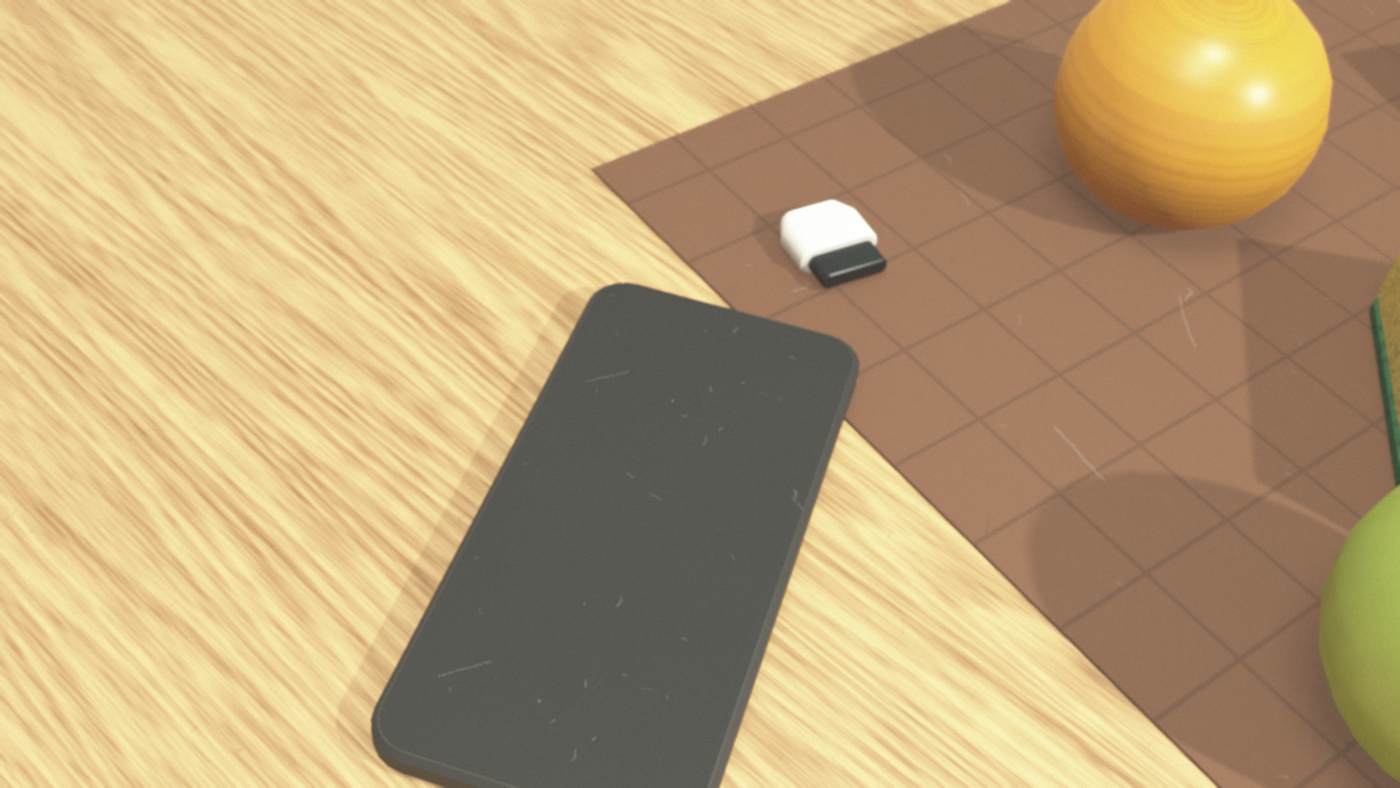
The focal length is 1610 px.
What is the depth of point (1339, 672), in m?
0.35
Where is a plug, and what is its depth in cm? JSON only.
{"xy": [831, 243], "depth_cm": 46.5}
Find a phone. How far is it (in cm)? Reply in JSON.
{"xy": [625, 556], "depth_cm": 38.5}
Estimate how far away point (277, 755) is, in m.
0.35
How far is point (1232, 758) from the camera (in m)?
0.37
